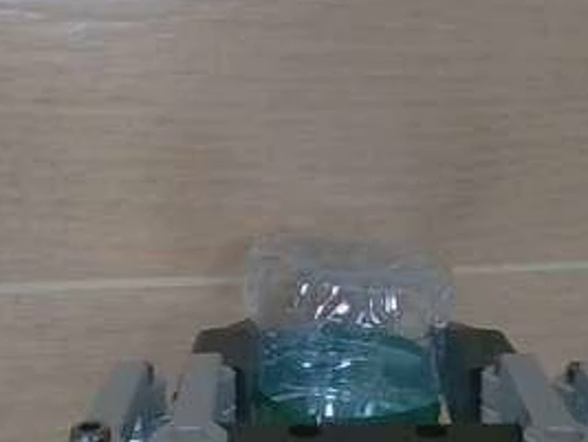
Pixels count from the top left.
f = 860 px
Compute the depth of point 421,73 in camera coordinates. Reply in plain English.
In this image, the depth of point 421,73 is roughly 0.246 m.
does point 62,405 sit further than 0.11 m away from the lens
yes
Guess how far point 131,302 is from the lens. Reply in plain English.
The camera is separated from point 131,302 by 0.235 m.
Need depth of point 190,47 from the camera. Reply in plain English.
The depth at point 190,47 is 0.225 m.
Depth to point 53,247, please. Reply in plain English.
The distance from the camera to point 53,247 is 0.226 m.
